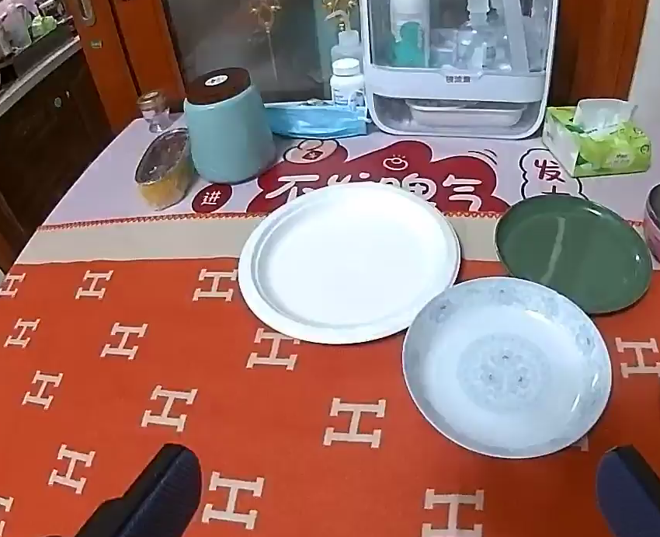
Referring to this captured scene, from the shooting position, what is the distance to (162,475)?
0.091m

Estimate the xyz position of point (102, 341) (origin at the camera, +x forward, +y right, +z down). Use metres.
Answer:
(0.486, -0.255, 0.074)

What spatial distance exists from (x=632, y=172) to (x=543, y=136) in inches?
5.47

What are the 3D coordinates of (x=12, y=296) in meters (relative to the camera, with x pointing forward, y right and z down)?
(0.567, -0.452, 0.026)

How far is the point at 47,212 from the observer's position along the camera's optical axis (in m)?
1.475

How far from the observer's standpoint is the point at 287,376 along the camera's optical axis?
0.424 metres

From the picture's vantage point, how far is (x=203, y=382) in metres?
0.431

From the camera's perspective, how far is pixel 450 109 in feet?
2.060

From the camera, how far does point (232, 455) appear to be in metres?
0.377

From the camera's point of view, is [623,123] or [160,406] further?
[623,123]

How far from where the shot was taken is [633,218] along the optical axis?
1.664 ft

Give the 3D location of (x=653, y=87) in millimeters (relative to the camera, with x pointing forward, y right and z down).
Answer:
(639, 535, -329)

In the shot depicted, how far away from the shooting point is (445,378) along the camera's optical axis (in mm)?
390

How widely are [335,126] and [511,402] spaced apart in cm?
47.2

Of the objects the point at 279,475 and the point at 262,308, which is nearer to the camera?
the point at 279,475

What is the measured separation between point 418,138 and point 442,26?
169 mm

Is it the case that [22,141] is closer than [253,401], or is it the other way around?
[253,401]

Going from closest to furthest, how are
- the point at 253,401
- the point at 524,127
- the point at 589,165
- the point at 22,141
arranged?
the point at 253,401, the point at 589,165, the point at 524,127, the point at 22,141

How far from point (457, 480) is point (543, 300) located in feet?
0.612

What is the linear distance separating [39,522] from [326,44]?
0.794 meters

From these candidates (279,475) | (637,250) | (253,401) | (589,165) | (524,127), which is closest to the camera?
(279,475)

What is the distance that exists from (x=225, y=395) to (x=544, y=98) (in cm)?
54.7

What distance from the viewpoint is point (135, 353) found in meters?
0.468
